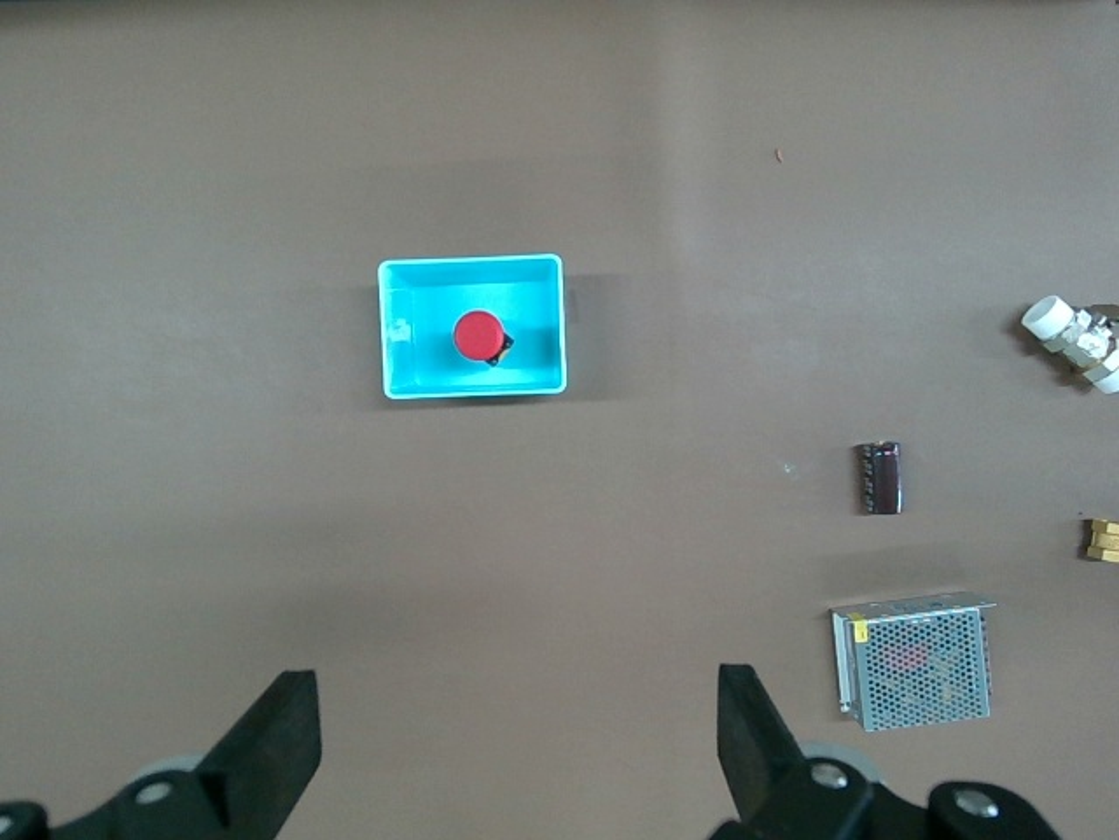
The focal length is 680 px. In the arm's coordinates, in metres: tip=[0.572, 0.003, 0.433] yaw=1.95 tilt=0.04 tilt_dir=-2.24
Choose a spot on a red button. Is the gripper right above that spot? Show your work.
Red button: at (479, 333)
Where the gripper would land: (563, 469)
Gap right in the image: about -0.061 m
Gap up in the image: about 0.116 m
Image right, in the arm's axes = (cos(yaw), sin(yaw)) = (cos(1.95), sin(1.95)) = (-0.370, 0.929)
Image up, in the arm's axes = (-sin(yaw), cos(yaw)) = (-0.929, -0.370)
Move = gap right * image right + gap up * image up = -0.061 * (-0.370, 0.929) + 0.116 * (-0.929, -0.370) = (-0.085, -0.100) m
Target = tip + move = (0.572, 0.003) + (-0.085, -0.100) = (0.487, -0.097) m
Length of the move = sqrt((-0.085)^2 + (-0.100)^2) = 0.131 m
Lined up (within 0.02 m)? 0.131 >= 0.02, so no
